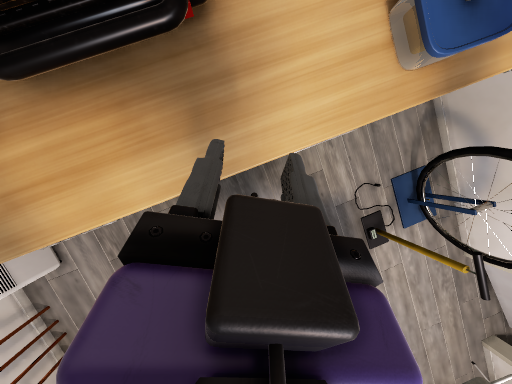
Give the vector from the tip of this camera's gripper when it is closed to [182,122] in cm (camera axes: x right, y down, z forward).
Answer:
(-11.5, -8.3, 13.1)

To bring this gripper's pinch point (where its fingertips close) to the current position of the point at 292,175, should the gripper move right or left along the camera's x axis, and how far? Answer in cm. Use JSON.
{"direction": "right", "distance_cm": 2.7}

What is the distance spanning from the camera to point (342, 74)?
12.00 inches

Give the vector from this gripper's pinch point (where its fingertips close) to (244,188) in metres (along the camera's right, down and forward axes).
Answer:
(-0.076, 0.004, 1.057)

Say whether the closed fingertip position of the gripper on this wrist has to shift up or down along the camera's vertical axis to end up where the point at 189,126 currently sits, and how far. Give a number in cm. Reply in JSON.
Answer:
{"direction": "up", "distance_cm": 7.7}

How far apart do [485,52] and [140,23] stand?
0.555m

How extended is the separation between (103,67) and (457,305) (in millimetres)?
2558

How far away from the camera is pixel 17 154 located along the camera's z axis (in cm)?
26.8

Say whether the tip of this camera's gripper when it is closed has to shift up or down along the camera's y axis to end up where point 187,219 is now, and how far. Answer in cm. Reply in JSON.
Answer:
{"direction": "down", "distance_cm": 3.8}

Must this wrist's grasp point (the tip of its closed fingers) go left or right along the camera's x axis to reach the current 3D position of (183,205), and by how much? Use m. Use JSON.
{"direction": "left", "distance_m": 0.034}

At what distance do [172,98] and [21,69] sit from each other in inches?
5.76

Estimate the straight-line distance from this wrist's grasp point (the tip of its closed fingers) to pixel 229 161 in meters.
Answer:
0.154

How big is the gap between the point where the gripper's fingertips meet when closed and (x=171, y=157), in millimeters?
193

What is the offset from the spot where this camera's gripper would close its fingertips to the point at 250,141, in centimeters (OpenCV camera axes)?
(-0.8, -5.7, 14.6)

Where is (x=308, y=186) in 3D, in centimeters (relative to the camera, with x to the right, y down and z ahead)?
(3.4, -0.4, 11.9)

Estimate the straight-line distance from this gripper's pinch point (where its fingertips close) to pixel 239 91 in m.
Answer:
0.191

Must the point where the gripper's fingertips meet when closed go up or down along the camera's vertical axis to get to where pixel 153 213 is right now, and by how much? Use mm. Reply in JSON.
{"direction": "down", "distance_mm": 35}

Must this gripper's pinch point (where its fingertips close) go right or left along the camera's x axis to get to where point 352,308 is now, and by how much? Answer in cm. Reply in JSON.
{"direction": "right", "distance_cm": 2.2}

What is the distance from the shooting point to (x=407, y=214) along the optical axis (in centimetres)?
135.6

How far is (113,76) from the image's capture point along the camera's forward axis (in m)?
0.269
